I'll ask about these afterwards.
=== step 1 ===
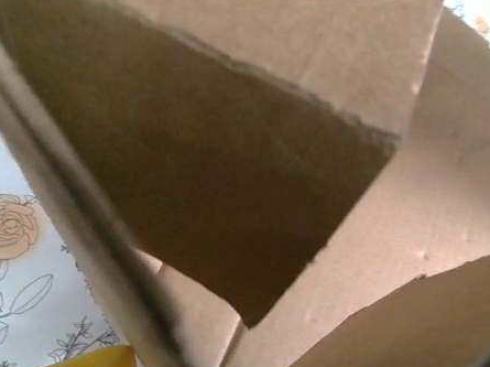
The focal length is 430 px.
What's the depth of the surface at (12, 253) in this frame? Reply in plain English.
Roughly 177 millimeters from the viewpoint.
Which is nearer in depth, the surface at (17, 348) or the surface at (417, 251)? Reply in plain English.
The surface at (17, 348) is nearer the lens.
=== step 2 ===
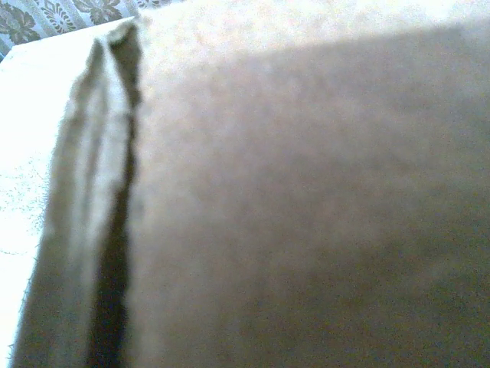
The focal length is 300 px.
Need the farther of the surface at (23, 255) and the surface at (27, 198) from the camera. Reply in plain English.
My answer is the surface at (27, 198).
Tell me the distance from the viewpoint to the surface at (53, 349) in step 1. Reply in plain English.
The camera is 167 millimeters from the surface at (53, 349) in step 1.
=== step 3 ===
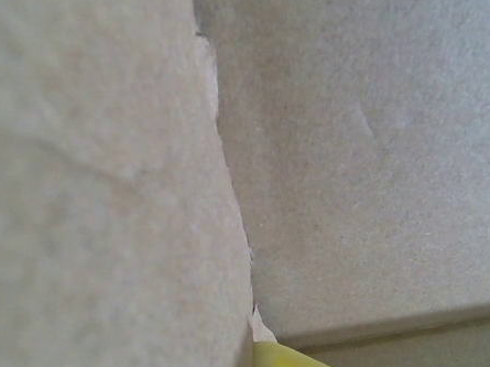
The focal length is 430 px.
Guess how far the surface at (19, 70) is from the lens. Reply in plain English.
42 millimeters.
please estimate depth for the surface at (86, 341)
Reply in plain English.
Roughly 43 millimeters from the viewpoint.
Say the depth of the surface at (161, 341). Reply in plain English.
The depth is 54 millimeters.
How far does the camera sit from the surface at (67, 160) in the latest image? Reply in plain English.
That's 45 millimeters.
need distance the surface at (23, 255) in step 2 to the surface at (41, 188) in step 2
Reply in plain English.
About 63 millimeters, straight-line.
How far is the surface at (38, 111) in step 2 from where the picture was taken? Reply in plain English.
It's about 333 millimeters away.
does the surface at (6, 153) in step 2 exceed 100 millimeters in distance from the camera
Yes.
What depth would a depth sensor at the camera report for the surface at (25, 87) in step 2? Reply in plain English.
Maybe 373 millimeters.
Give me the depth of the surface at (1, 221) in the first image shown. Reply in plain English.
I'd estimate 181 millimeters.
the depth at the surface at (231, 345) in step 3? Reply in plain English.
74 millimeters from the camera.
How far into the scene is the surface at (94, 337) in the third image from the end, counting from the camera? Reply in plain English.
About 174 millimeters from the camera.
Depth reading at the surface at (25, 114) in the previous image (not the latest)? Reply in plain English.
I'd say 335 millimeters.
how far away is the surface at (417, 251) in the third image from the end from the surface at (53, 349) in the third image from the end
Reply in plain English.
I get 197 millimeters.
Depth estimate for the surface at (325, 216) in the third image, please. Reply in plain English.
About 139 millimeters.
